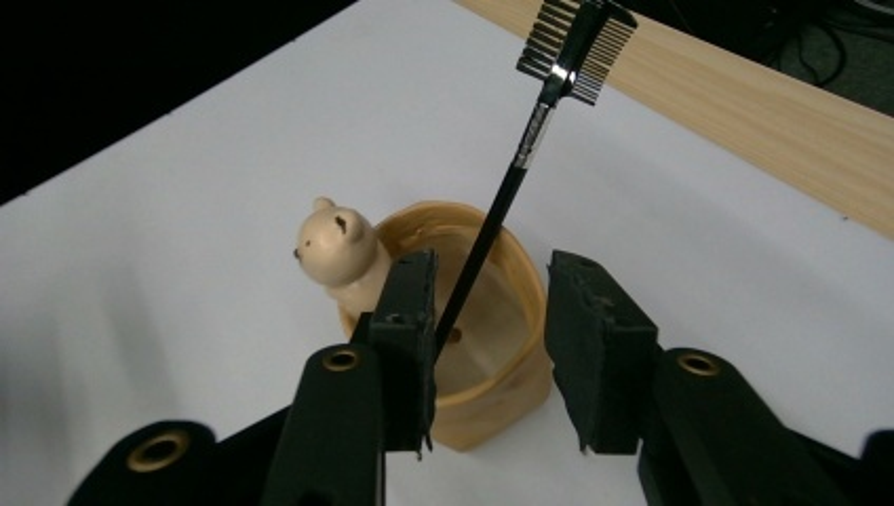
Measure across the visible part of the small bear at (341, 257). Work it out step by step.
Real size ≈ 2.5 cm
Endpoints: (319, 282), (371, 226)
Apparent size = √((371 - 319)² + (282 - 226)²) = 76 px
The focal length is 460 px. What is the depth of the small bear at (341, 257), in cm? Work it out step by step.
Depth = focal length · real size / apparent size = 460 · 2.5 / 76 = 15.1 cm
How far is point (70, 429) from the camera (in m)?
0.246
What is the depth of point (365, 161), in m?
0.305
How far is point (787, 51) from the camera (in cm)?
114.5
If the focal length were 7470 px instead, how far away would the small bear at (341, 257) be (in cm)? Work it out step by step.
Depth = focal length · real size / apparent size = 7470 · 2.5 / 76 = 245.7 cm
